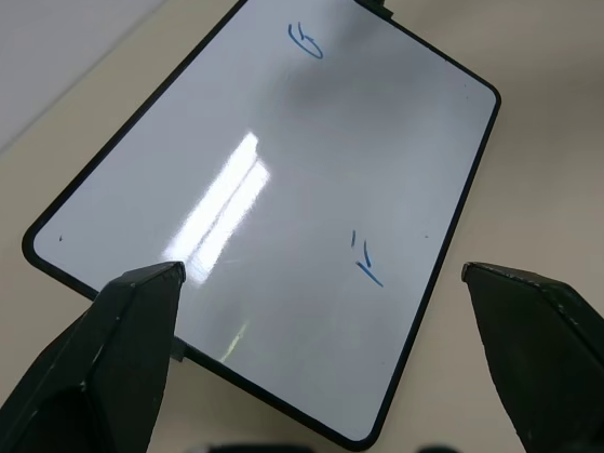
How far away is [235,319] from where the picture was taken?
207 millimetres

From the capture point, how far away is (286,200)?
0.240 meters

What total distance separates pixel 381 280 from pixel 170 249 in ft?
0.378

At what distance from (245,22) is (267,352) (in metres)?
0.210

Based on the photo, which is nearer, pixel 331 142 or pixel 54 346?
pixel 54 346

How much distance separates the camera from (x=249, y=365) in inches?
7.90

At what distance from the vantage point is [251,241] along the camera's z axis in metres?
0.224

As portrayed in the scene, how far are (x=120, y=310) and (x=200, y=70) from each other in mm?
217

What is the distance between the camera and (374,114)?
283 millimetres

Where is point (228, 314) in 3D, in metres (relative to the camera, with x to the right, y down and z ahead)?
(-0.036, 0.043, 0.207)

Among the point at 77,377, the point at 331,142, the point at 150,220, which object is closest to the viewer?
the point at 77,377

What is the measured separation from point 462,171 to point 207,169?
0.166 m

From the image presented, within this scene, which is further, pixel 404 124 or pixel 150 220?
pixel 404 124

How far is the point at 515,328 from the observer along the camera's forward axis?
0.268 ft

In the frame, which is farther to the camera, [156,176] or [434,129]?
[434,129]

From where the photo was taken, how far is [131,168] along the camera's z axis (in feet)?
0.714

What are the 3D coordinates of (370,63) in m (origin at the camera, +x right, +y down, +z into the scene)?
(0.047, -0.114, 0.301)

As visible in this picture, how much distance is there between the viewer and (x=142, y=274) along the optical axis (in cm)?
8.5

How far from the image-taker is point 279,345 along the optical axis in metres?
0.209

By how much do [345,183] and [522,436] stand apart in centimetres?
19.0

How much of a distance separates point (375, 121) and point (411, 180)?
0.045m

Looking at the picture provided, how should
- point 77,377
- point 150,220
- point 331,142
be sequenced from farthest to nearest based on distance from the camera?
point 331,142 → point 150,220 → point 77,377

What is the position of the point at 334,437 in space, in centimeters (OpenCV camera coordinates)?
(1.6, 10.2, 20.1)
